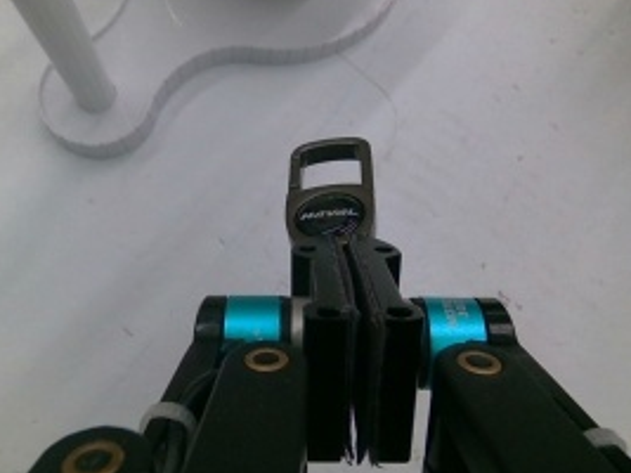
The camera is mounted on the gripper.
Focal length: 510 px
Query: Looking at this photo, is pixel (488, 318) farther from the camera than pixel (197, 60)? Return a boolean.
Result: false
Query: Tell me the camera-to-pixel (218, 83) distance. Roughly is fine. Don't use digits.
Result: two hundred eighty-five millimetres
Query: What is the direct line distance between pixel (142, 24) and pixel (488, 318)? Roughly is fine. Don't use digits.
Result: two hundred fifty-one millimetres
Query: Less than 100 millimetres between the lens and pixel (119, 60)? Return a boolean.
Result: false
